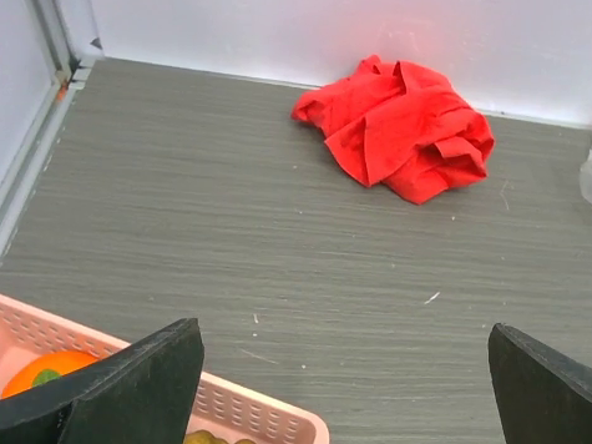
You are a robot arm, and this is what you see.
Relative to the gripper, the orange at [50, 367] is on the left.
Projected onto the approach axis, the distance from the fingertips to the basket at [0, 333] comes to 130 millimetres.
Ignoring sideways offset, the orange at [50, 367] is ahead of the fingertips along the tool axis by 89 millimetres.
